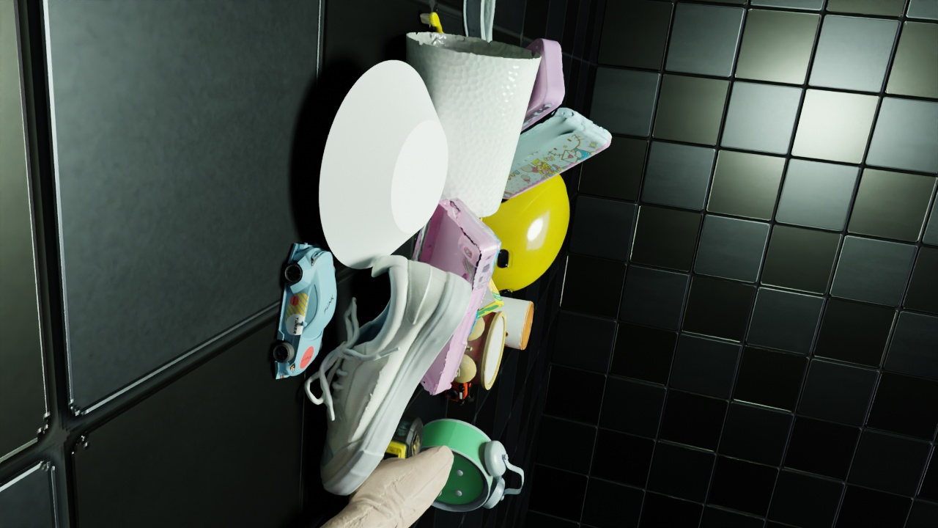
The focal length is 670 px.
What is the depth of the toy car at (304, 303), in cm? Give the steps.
Edges: (313, 245), (294, 376)
Actual size ≈ 10.4 cm
Apparent size = √((313 - 294)² + (376 - 245)²) = 132 px
Distance = focal length × actual size / apparent size = 670 × 10.4 / 132 = 52.8 cm
